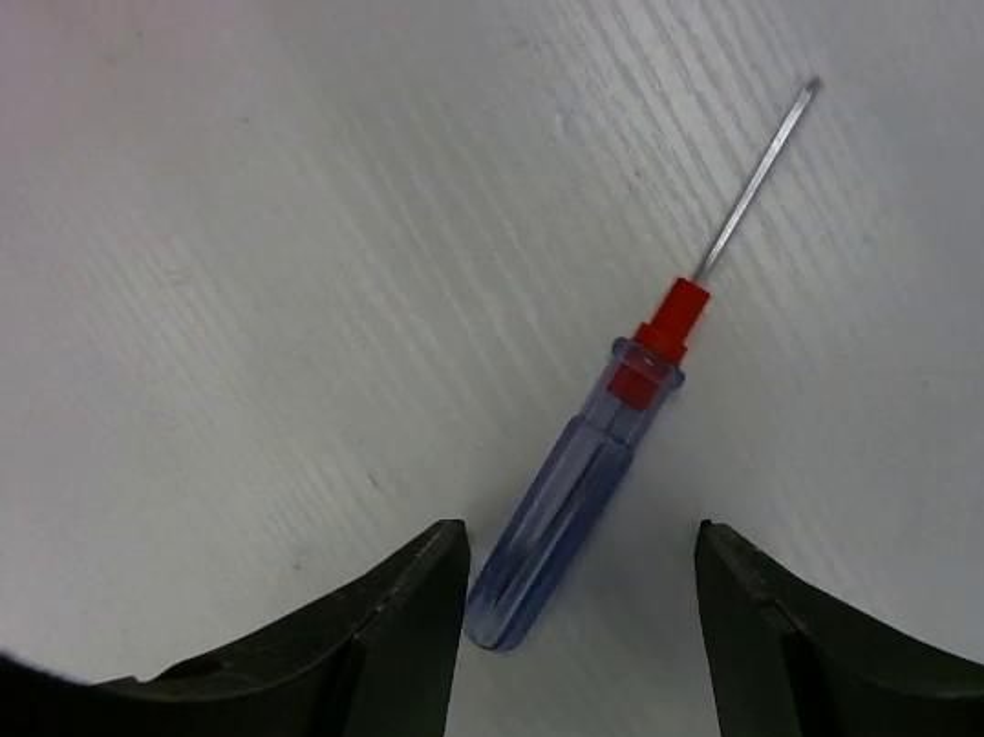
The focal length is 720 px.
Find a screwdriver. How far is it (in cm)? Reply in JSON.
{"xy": [582, 470], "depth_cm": 14.7}
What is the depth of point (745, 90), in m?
0.140
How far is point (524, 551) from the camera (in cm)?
14.9
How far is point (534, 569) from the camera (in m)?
0.149
